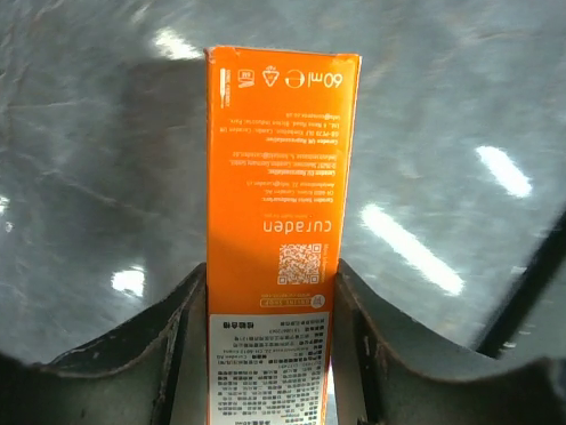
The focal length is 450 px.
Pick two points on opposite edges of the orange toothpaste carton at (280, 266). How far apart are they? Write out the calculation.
Actual size ≈ 3.4 cm
Edge pixels: (208, 266), (337, 266)
Size in the image = 337 - 208 = 129 px
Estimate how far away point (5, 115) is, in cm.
13.8
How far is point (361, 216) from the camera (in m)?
0.21
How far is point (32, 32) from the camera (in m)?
0.14
